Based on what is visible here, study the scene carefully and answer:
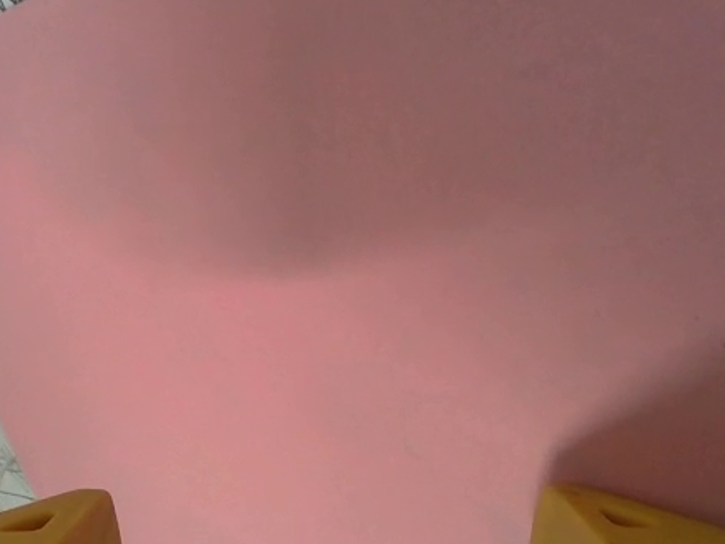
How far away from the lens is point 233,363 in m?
0.12

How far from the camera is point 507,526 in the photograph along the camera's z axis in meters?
0.10

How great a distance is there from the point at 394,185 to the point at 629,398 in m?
0.04

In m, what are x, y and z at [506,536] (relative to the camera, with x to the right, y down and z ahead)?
(0.022, 0.041, 0.103)

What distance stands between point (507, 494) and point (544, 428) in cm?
1.5

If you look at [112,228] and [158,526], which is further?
[158,526]

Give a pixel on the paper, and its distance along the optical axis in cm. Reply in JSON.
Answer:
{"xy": [321, 267], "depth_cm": 9.9}

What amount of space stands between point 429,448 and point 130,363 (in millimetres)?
71

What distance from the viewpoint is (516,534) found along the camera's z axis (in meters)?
0.10

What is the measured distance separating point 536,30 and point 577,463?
0.184 ft

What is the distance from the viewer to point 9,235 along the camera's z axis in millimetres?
143

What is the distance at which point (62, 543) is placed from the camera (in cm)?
7.3

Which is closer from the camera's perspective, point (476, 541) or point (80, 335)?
point (476, 541)

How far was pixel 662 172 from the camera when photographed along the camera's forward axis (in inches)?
2.74

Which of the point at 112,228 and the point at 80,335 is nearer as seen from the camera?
the point at 112,228

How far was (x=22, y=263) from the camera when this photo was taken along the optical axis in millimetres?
146

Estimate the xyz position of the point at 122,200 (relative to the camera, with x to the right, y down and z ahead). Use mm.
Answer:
(-44, -13, 117)

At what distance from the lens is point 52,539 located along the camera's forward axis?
0.07 metres
